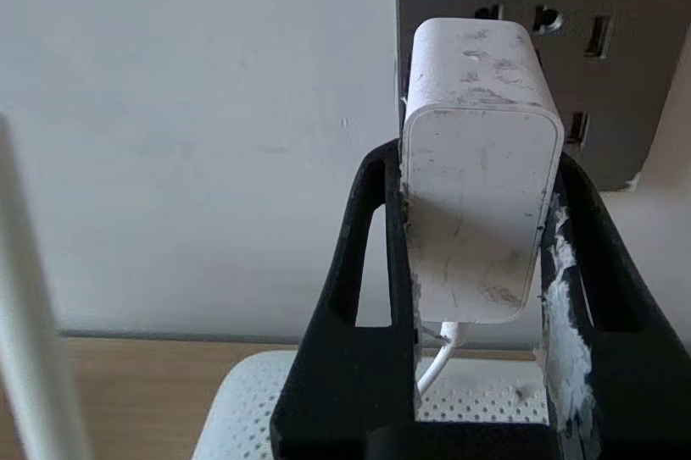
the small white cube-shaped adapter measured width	3.1 cm
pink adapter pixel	no pink adapter visible
